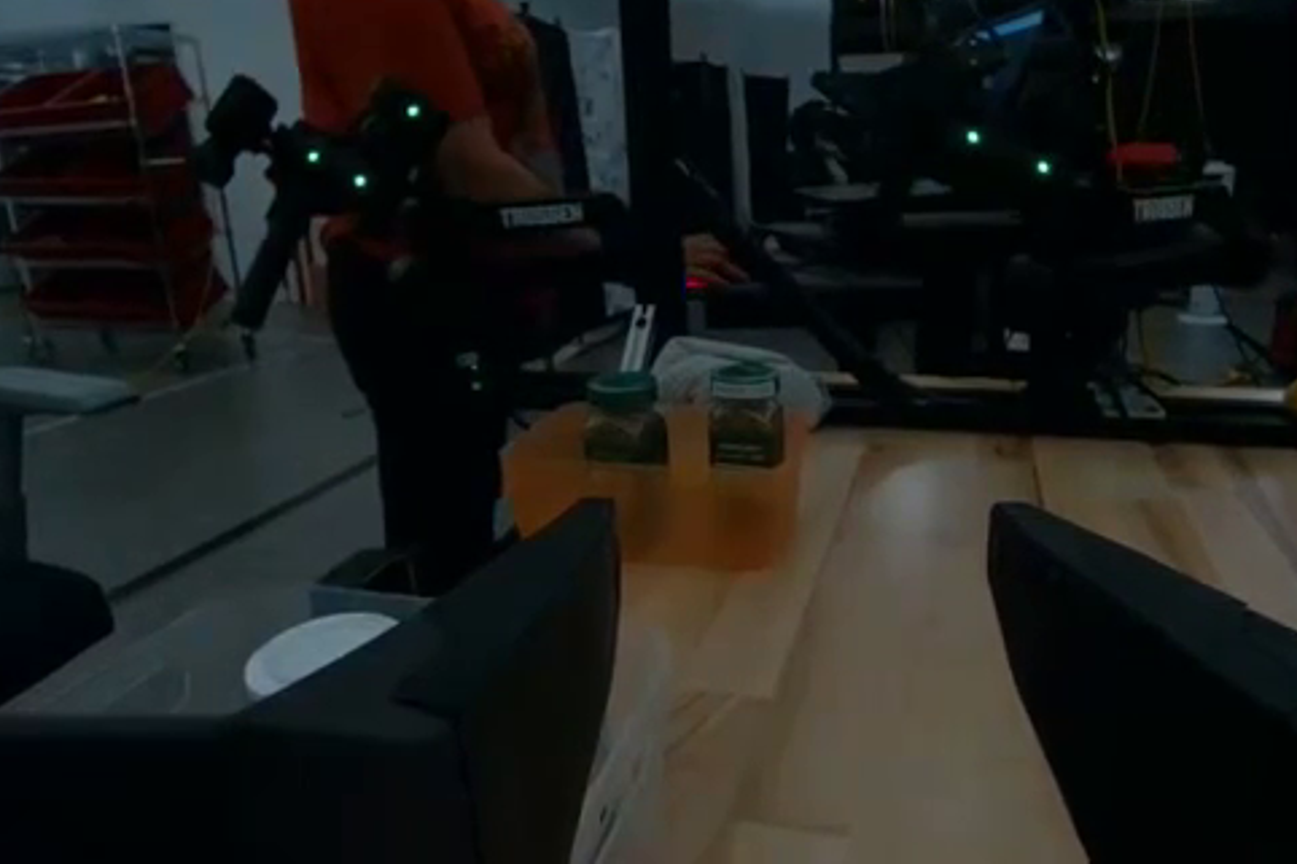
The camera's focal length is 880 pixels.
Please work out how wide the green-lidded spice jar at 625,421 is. 0.049 metres.
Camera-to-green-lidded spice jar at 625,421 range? 0.548 metres.
